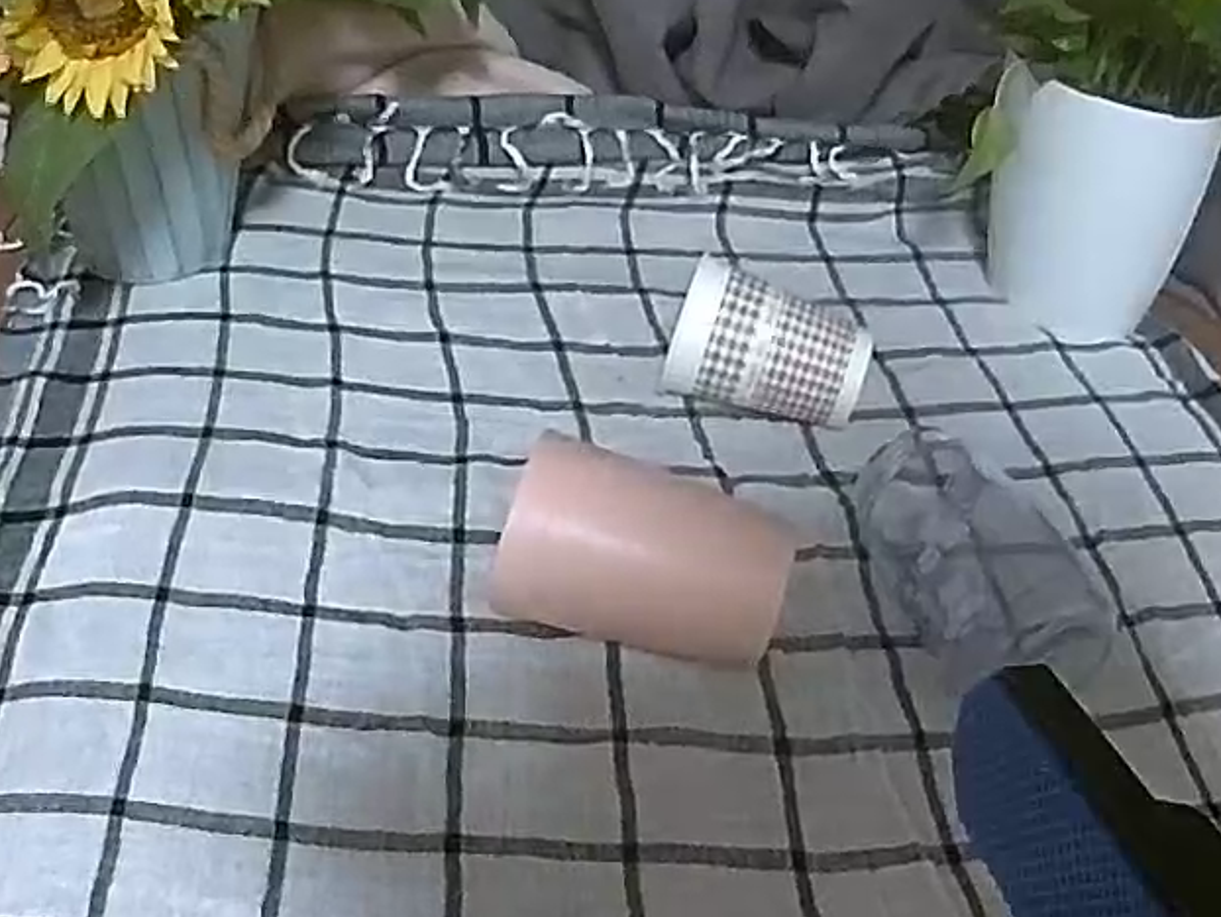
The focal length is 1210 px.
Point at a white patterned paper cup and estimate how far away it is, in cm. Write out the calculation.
Pixel: (748, 342)
Endpoints: (679, 317), (862, 387)
Size in pixels = √((862 − 679)² + (387 − 317)²) = 196 px
Physical size ≈ 9.5 cm
Distance = focal length × physical size / size in pixels = 1210 × 9.5 / 196 = 58.6 cm
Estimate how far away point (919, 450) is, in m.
0.56
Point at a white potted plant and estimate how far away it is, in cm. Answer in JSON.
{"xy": [1098, 140], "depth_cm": 57.8}
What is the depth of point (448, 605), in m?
0.48
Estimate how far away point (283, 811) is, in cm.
39.4
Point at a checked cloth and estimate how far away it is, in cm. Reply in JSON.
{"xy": [334, 902], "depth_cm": 36.4}
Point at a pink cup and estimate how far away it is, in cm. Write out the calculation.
Pixel: (619, 546)
Endpoints: (510, 517), (781, 608)
Size in pixels = √((781 − 510)² + (608 − 517)²) = 286 px
Physical size ≈ 10.6 cm
Distance = focal length × physical size / size in pixels = 1210 × 10.6 / 286 = 44.8 cm
